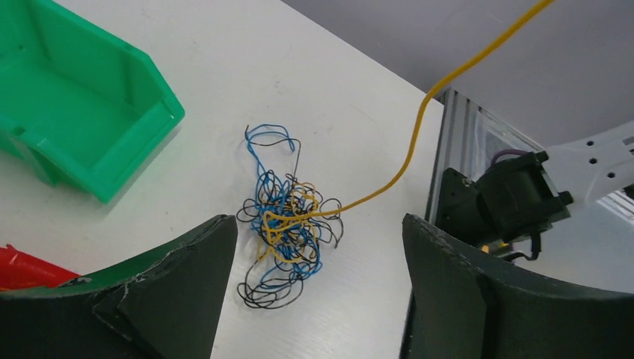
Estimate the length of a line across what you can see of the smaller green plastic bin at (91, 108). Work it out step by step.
True span ≈ 12.8 cm
Edges: (31, 167), (106, 32)
Span in pixels = √((106 - 31)² + (167 - 32)²) = 154 px
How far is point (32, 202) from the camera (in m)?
0.269
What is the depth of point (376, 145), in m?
0.466
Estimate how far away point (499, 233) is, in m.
0.373
